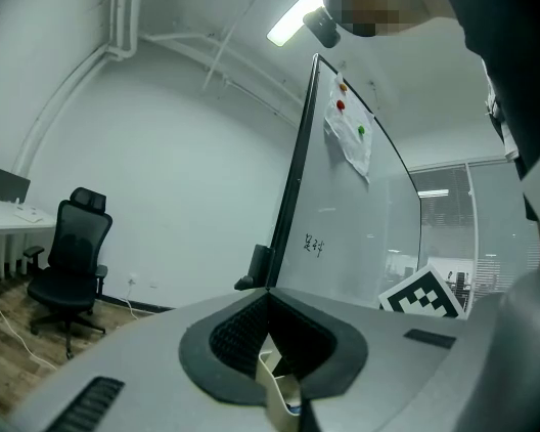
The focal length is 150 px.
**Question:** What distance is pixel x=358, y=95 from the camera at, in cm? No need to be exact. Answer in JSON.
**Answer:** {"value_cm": 42}

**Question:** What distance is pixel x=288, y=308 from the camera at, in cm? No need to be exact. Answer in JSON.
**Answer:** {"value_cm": 8}

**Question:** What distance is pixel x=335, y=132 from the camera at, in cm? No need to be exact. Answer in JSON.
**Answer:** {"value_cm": 31}

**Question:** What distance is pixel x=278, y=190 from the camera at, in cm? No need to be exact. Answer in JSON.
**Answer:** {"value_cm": 240}

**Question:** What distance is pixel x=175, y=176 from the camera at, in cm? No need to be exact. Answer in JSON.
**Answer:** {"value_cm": 161}

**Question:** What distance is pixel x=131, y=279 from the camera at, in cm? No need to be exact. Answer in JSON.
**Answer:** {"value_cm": 128}

